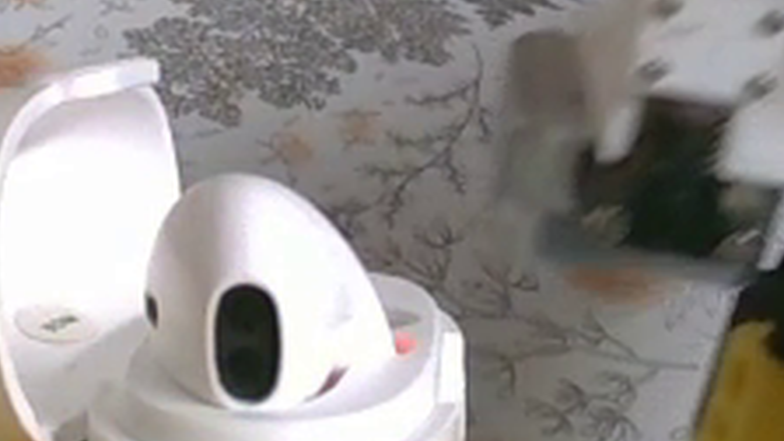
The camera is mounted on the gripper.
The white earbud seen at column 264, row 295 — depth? 71 millimetres
